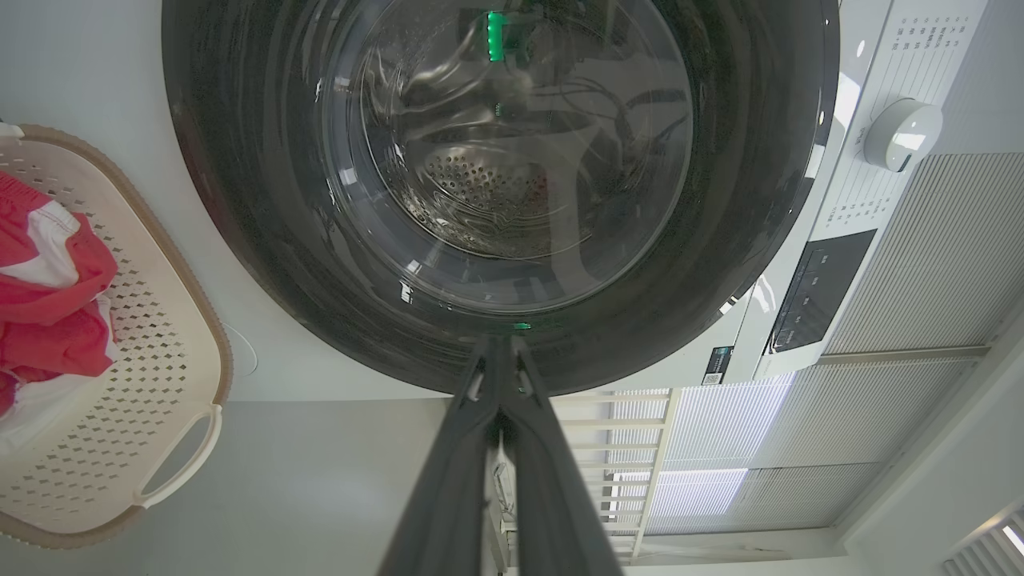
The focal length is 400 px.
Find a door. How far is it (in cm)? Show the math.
Location: (265, 240)
Opposite edges: (200, 197), (799, 197)
Size in pixels = 799 - 200 = 599 px
Physical size ≈ 51.9 cm
Depth = focal length × physical size / size in pixels = 400 × 51.9 / 599 = 34.7 cm
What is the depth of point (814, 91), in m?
0.276
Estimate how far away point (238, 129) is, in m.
0.324
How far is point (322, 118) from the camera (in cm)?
34.9
